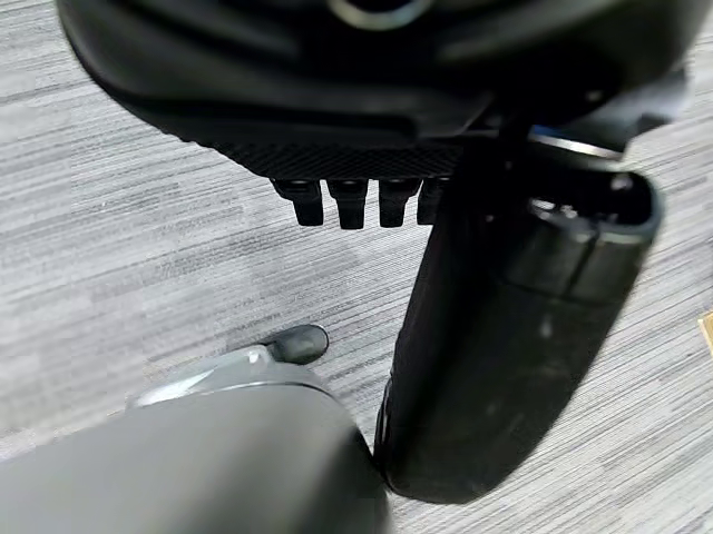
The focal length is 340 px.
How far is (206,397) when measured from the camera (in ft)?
0.40

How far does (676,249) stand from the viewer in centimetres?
77.1

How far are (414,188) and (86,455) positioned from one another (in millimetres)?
141

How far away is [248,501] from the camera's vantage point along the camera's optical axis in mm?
87

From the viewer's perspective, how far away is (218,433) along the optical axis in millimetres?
106

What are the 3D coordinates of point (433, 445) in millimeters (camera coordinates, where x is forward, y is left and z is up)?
(69, -12, -34)

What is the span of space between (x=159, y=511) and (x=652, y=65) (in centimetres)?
13.1

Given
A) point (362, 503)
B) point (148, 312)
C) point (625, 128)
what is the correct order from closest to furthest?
point (625, 128), point (362, 503), point (148, 312)

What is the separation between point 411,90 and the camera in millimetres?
49

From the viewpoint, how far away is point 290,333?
58.4 centimetres

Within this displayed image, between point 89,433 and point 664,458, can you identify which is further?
point 664,458

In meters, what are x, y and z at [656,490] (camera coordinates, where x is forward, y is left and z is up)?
(0.678, -0.571, -0.427)

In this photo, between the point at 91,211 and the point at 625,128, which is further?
the point at 91,211

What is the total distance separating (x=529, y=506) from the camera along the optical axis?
63.0 centimetres

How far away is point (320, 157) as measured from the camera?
74 mm

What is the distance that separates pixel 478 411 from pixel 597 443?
0.80 m

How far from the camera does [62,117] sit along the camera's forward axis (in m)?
0.59

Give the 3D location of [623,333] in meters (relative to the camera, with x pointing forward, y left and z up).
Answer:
(0.717, -0.526, -0.114)

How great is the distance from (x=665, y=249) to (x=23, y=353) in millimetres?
1248

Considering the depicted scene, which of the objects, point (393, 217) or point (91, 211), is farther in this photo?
point (91, 211)

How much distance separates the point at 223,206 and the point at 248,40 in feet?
2.05

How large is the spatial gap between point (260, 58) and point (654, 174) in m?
1.02

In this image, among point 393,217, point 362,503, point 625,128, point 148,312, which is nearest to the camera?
point 625,128
